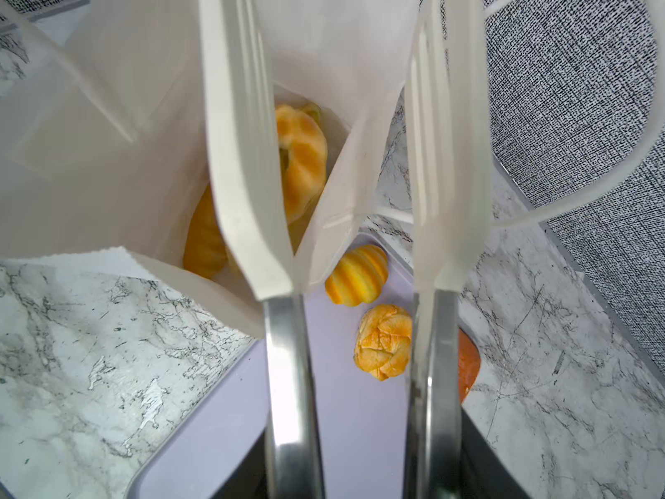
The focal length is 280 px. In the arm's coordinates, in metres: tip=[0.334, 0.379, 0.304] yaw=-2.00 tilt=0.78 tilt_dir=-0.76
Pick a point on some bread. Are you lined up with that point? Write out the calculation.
Bread: at (382, 350)
Spot straight below the gripper: (369, 399)
Offset right in the image ≈ 0.095 m
Offset up in the image ≈ -0.009 m (measured parallel to the ground, though from here the point appears above the landing spot)
Image right, in the arm's axes = (cos(yaw), sin(yaw)) = (cos(-2.00), sin(-2.00)) = (-0.416, -0.909)
Image up, in the arm's axes = (-sin(yaw), cos(yaw)) = (0.909, -0.416)
Move = offset right × image right + offset up × image up = 0.095 × (-0.416, -0.909) + (-0.009) × (0.909, -0.416) = (-0.048, -0.083) m
Target = tip + move = (0.334, 0.379) + (-0.048, -0.083) = (0.286, 0.296) m
Distance to move = √((-0.048)² + (-0.083)²) = 0.096 m
Lined up (within 0.02 m)? 0.096 ≥ 0.02, so no
